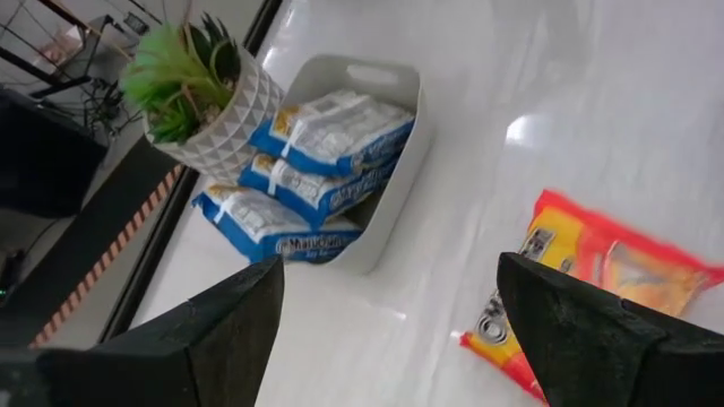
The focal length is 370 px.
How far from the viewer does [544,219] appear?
11.12 inches

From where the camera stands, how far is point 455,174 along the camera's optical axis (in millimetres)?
356

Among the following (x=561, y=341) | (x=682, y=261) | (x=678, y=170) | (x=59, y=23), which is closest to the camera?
(x=561, y=341)

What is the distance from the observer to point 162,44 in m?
0.328

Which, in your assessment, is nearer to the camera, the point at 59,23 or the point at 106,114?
the point at 106,114

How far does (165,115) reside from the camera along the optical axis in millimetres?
335

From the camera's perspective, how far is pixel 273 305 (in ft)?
0.294

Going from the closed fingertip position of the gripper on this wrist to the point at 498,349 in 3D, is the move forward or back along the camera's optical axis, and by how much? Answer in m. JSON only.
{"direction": "forward", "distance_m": 0.152}

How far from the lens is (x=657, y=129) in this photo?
29.8 centimetres

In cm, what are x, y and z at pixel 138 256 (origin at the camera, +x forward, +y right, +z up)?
(47.0, -29.3, -6.4)

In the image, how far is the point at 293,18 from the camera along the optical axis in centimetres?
54.3

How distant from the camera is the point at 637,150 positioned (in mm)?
299

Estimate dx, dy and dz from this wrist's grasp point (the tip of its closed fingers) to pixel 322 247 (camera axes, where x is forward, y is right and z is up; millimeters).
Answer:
(189, -44, -14)

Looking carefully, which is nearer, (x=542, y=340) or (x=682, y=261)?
(x=542, y=340)

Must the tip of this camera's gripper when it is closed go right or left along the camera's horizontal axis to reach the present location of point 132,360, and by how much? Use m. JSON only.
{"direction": "left", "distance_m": 0.038}

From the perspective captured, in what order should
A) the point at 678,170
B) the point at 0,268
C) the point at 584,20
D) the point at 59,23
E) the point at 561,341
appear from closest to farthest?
the point at 561,341 → the point at 678,170 → the point at 584,20 → the point at 0,268 → the point at 59,23

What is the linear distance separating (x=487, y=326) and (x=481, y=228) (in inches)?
3.59

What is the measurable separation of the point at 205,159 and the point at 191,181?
157 millimetres

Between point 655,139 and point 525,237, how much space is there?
0.139m

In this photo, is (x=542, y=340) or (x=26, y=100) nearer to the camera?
(x=542, y=340)

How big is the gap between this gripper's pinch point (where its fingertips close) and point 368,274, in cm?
25.1

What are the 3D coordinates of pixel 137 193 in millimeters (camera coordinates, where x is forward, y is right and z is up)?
(1949, -1219, 69)

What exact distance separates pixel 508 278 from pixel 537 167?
26.0 centimetres

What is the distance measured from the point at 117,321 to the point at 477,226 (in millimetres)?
437

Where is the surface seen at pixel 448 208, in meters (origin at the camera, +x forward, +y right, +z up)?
(0.347, 0.079, -0.002)

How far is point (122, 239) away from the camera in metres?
1.873

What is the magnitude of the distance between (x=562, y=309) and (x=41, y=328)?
2562 mm
